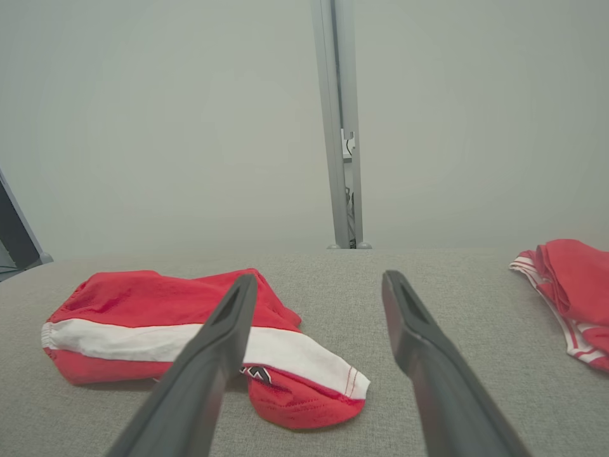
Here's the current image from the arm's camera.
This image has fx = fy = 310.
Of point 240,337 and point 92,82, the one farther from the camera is point 92,82.
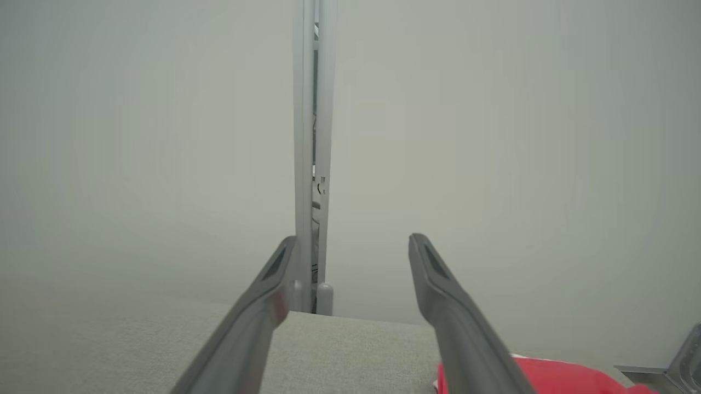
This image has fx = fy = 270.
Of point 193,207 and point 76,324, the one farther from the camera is point 193,207.
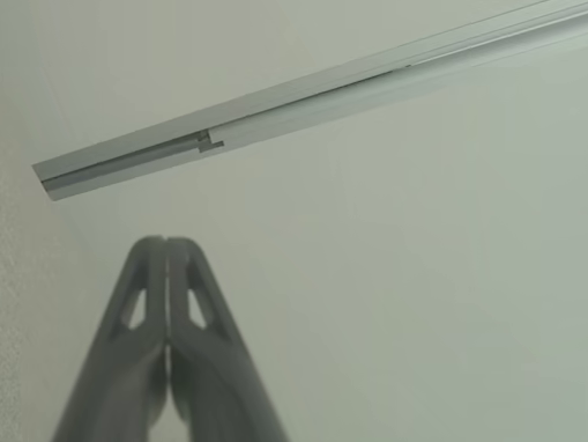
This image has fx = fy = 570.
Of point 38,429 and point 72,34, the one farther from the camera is point 72,34.
